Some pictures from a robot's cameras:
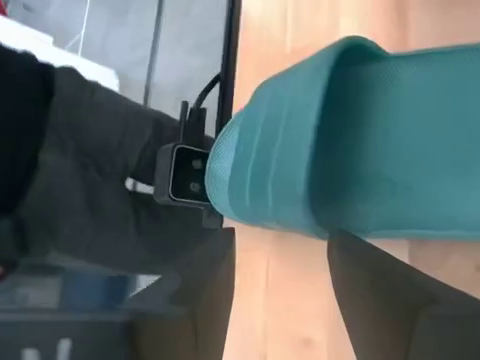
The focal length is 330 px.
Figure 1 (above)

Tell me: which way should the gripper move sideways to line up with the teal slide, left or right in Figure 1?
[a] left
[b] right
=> b
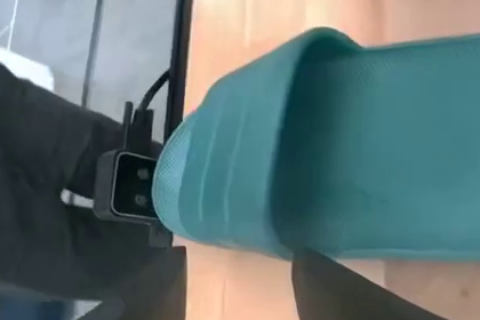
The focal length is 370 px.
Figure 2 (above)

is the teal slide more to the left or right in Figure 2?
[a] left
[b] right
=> b
